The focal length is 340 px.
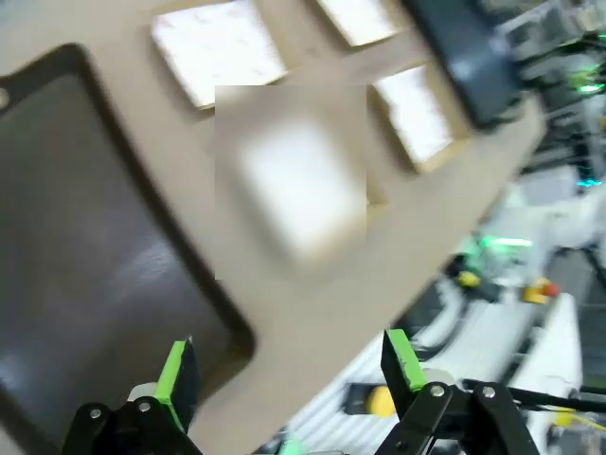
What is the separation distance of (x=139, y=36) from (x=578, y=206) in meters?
0.876

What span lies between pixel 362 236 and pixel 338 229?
1.47 inches

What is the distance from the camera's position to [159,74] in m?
0.333

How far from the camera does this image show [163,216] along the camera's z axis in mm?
321

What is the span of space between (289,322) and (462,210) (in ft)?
1.140

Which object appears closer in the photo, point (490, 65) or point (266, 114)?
point (266, 114)

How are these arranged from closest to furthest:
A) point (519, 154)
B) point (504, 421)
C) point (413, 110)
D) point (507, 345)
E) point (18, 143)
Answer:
point (504, 421) < point (18, 143) < point (413, 110) < point (519, 154) < point (507, 345)

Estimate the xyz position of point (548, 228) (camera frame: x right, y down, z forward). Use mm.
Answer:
(587, -13, 650)

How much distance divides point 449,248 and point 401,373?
1.462 ft

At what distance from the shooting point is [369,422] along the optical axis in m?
0.566

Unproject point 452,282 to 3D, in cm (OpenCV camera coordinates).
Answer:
(34.1, 10.4, 69.6)

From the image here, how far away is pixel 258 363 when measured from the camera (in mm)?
359

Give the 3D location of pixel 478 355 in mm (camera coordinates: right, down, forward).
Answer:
(454, 303, 739)

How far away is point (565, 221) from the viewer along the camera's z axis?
2.019 feet

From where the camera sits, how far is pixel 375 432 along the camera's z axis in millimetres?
570

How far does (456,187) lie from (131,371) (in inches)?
20.88

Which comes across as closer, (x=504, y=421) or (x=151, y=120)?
(x=504, y=421)

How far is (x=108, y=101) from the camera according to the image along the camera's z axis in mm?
306

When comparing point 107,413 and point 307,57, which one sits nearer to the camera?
point 107,413

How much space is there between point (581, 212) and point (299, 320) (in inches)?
26.73

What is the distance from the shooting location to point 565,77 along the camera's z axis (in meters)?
1.476

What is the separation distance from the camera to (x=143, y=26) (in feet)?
1.067

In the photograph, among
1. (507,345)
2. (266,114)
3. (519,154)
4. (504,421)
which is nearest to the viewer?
(504,421)
